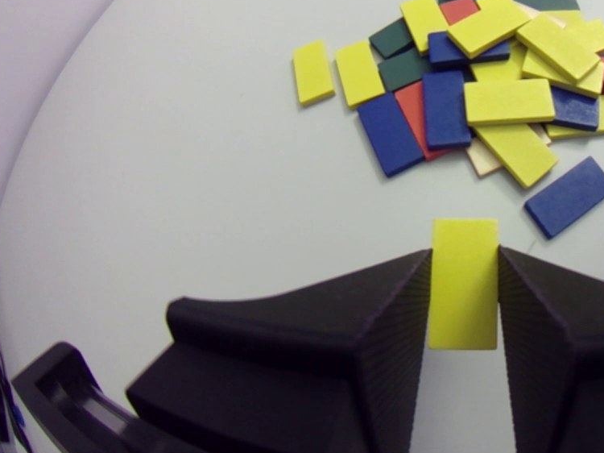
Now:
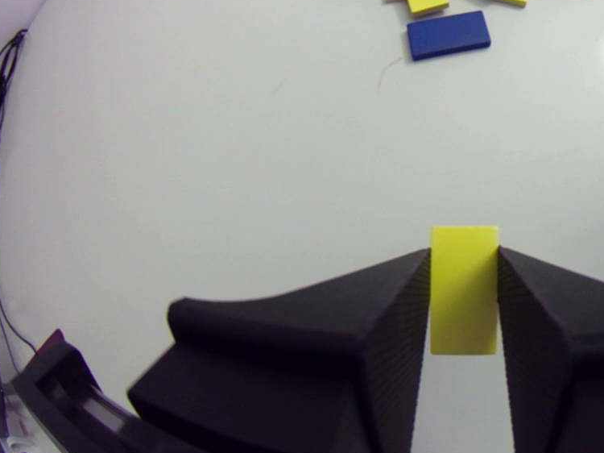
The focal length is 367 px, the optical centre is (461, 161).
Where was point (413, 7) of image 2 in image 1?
[525, 180]
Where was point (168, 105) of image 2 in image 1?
hidden
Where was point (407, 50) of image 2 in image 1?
[536, 229]
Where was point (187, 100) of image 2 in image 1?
hidden
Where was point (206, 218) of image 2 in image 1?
out of view
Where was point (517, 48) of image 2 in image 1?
out of view
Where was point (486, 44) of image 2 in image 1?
out of view
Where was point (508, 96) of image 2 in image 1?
out of view
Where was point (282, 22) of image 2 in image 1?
[353, 238]
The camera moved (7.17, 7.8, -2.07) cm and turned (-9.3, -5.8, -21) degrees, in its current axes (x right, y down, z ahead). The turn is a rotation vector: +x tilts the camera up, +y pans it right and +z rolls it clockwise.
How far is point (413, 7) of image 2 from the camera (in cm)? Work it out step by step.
In image 1: (525, 180)
Lens distortion: too large to triangulate
Depth ≈ 18.5 cm
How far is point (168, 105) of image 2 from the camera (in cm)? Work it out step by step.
In image 1: hidden, so can't triangulate
Depth ≈ 18.7 cm
